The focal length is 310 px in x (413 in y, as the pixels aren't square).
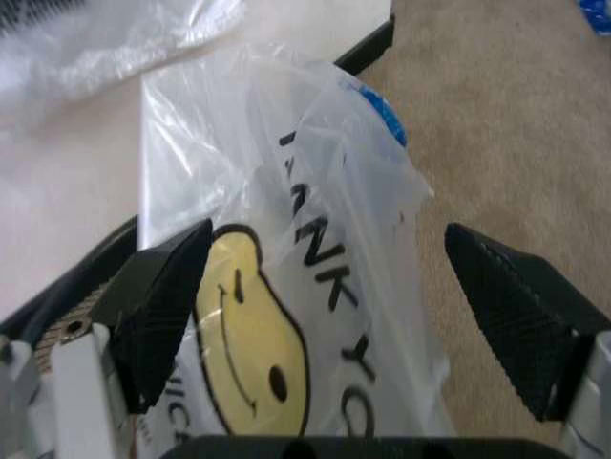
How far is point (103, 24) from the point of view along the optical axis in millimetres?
311

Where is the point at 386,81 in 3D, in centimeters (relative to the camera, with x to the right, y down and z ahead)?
(17.4, -23.7, 64.6)

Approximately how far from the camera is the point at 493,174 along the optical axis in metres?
0.520

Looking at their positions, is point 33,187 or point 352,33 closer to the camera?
point 33,187

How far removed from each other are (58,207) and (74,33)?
0.598 feet

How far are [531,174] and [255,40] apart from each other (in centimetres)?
48.2

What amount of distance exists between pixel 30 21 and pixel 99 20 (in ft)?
0.179

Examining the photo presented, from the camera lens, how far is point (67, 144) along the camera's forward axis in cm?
36.5

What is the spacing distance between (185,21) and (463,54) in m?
0.587

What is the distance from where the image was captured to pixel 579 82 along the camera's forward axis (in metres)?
0.603

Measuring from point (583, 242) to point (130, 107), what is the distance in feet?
2.147

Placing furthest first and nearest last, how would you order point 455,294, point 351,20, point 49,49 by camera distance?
point 351,20
point 455,294
point 49,49

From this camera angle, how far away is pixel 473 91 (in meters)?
0.615

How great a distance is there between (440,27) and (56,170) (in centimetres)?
76.8

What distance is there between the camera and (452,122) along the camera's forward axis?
0.580 metres

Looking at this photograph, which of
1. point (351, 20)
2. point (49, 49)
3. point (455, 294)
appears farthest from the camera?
point (351, 20)

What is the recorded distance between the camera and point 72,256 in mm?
443

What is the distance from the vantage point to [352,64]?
65.2 cm

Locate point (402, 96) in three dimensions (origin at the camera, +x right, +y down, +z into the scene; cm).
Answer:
(20.1, -20.7, 62.3)

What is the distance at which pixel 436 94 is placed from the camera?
61.7 centimetres

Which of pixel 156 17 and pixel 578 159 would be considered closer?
pixel 156 17

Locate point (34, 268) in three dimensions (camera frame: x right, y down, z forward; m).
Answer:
(-0.363, 0.036, 0.415)

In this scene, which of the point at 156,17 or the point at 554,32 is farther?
the point at 554,32
